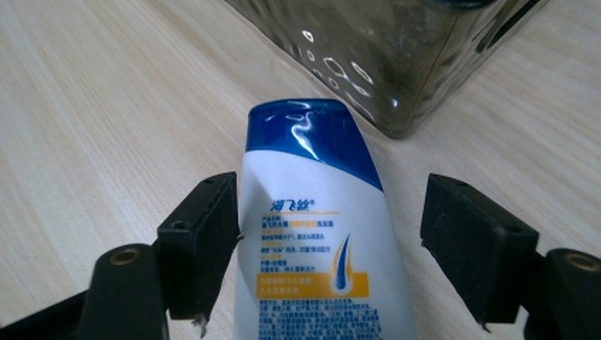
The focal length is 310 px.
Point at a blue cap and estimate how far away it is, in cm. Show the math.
Position in the image: (305, 128)
Edge pixels: (249, 113), (366, 147)
Size in pixels = √((366 - 249)² + (147 - 113)²) = 122 px
Actual size ≈ 4.7 cm
Distance from the camera = focal length × actual size / size in pixels = 310 × 4.7 / 122 = 11.9 cm
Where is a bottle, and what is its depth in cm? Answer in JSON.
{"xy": [322, 284], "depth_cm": 9.4}
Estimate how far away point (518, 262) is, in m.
0.06
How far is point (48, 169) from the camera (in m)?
0.15
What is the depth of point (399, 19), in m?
0.09
